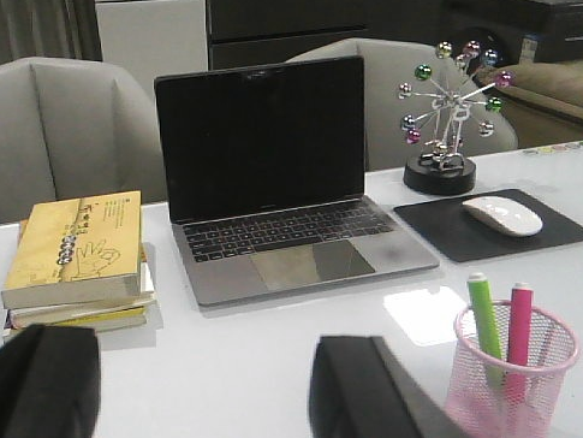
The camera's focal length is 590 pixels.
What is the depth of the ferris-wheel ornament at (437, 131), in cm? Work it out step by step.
True size ≈ 22.3 cm
Edges: (416, 189), (471, 41)
Size in pixels = √((471 - 416)² + (189 - 41)²) = 158 px
Depth = focal length × true size / size in pixels = 590 × 22.3 / 158 = 83.3 cm
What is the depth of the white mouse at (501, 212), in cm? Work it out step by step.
True size ≈ 10.1 cm
Edges: (472, 198), (538, 232)
Size in pixels = √((538 - 472)² + (232 - 198)²) = 74 px
Depth = focal length × true size / size in pixels = 590 × 10.1 / 74 = 80.5 cm
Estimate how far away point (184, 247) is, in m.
0.79
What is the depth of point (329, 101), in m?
0.84
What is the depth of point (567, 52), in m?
1.91
